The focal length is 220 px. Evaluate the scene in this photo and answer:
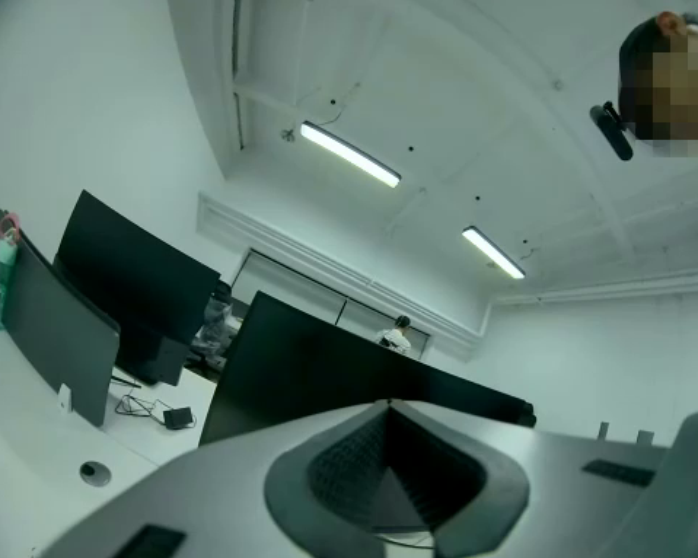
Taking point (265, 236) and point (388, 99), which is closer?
point (388, 99)

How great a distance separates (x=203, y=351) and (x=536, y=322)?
4744mm

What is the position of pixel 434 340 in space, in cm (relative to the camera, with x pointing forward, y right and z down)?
(382.0, 160.6, 116.0)

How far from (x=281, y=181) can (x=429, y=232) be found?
101.83 inches

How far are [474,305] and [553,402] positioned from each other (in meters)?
2.193

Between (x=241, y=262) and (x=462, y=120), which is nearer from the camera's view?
(x=462, y=120)

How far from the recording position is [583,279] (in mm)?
2288

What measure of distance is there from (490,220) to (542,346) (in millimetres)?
2168

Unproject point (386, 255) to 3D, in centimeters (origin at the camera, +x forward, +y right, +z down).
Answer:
(358.2, 62.0, -39.1)

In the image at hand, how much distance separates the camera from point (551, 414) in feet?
6.293

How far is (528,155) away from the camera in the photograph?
1660 mm

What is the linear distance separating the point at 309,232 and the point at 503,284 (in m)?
3.739

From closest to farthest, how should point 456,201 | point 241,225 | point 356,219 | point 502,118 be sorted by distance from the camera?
point 502,118 → point 456,201 → point 241,225 → point 356,219

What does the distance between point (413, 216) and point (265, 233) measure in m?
2.253

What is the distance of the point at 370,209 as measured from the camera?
368.2 cm

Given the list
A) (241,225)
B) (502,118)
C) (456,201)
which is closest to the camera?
(502,118)

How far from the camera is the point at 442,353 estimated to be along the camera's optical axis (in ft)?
12.435

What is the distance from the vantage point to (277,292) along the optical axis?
138.71 inches

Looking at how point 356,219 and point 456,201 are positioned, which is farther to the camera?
point 356,219

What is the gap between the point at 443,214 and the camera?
9.904 ft

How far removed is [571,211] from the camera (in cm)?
180.6

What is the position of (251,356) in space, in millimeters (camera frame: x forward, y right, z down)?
(279, -133, 102)

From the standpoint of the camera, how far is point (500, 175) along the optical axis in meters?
2.060
